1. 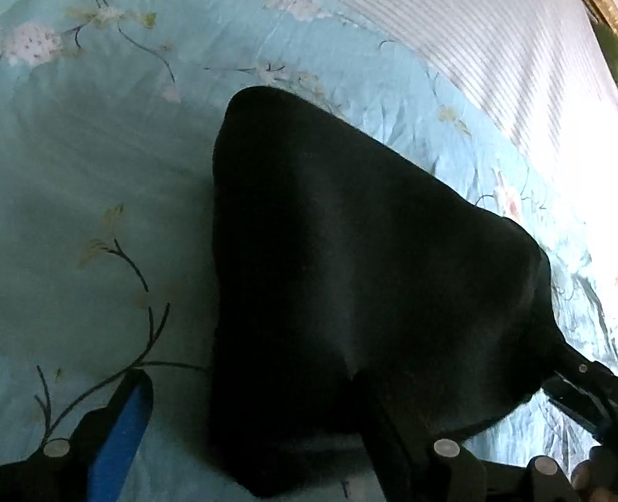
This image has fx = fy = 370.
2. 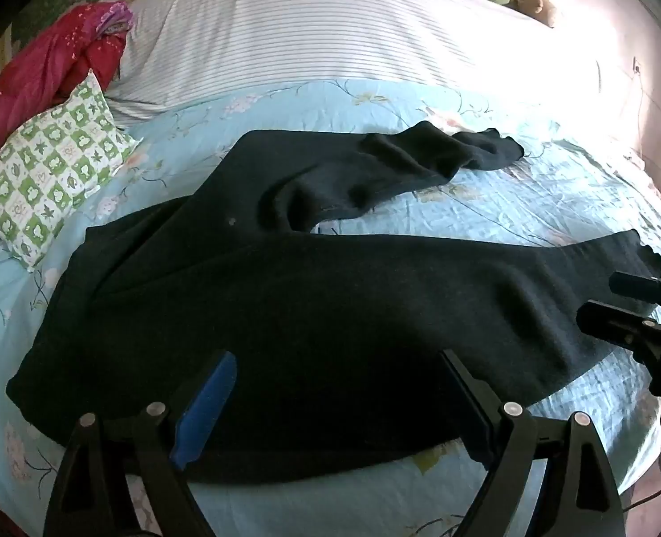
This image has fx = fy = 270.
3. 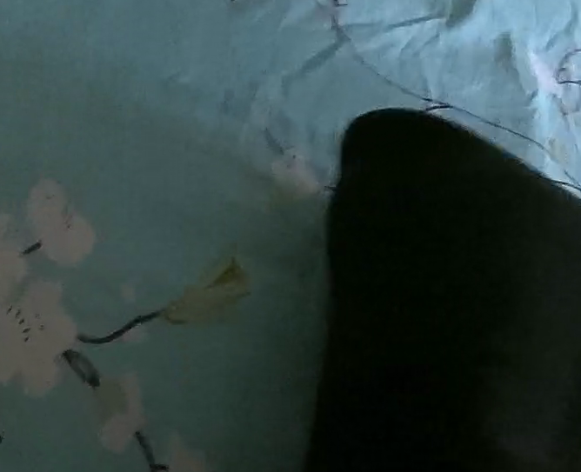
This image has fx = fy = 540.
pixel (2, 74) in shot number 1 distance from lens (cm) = 13.8
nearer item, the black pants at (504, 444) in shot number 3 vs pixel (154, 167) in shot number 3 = black pants at (504, 444) in shot number 3
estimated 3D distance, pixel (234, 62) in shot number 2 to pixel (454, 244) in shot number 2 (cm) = 54.1
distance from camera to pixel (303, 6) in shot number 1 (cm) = 36.9
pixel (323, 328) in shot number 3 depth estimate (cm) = 14.8
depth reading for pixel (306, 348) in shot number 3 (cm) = 14.3
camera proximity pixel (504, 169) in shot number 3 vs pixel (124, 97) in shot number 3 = pixel (504, 169) in shot number 3
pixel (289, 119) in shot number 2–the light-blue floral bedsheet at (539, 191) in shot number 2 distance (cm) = 39.3
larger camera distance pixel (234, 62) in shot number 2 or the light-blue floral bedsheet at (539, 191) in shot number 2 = pixel (234, 62) in shot number 2
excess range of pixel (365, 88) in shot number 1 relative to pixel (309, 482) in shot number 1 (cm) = 23.5
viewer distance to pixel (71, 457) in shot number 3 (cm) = 10.7
